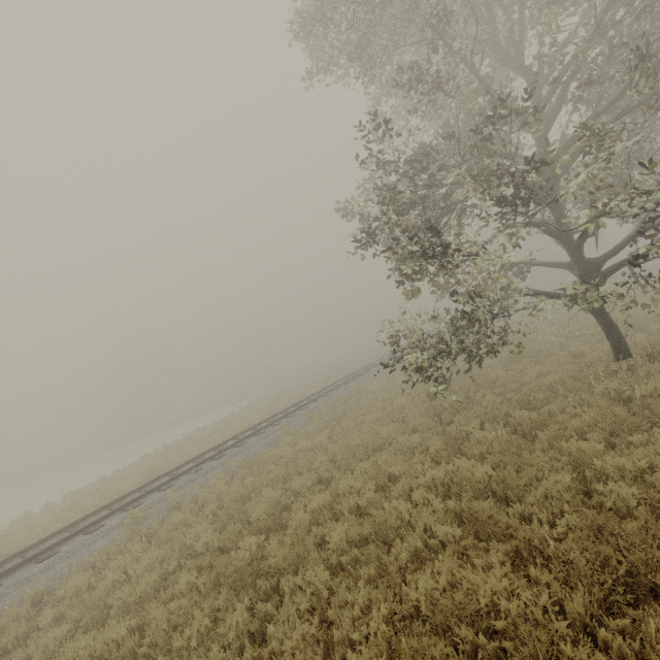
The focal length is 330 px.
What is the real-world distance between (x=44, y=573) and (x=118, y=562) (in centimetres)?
282

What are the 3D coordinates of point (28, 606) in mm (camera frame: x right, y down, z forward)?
(-6773, 6218, 7410)

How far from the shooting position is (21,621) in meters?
6.58

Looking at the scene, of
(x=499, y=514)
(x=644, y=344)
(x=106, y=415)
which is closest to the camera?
(x=499, y=514)

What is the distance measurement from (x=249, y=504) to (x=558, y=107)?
14.1 m

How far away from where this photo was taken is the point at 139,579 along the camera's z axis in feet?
23.1

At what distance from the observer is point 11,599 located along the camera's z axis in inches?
315

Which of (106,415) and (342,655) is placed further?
(106,415)

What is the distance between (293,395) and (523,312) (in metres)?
22.7

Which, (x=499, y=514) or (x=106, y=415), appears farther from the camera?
(x=106, y=415)

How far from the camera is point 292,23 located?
9.33 metres

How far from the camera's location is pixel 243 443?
15.5 metres

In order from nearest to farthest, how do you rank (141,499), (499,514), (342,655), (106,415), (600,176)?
(342,655), (499,514), (600,176), (141,499), (106,415)

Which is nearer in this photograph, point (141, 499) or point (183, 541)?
point (183, 541)

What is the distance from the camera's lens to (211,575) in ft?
19.7

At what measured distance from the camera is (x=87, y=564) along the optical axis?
879 cm

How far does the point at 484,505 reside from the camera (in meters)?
5.60

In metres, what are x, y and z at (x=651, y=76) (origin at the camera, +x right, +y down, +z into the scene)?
(5.81, -4.58, 5.97)

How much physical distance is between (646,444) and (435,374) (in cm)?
1134

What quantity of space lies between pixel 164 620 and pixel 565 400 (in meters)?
9.98
